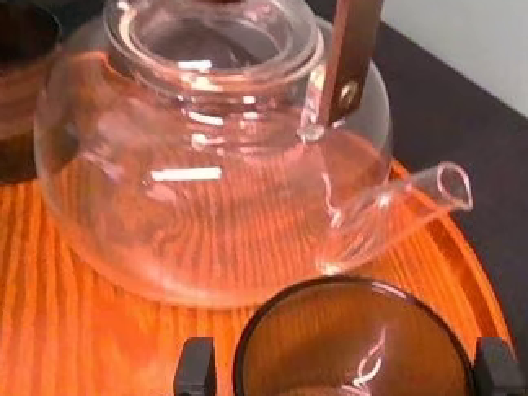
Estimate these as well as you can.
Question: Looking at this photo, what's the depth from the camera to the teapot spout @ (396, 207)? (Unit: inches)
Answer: approx. 8.5 in

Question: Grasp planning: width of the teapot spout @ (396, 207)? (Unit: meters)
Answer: approx. 0.019 m

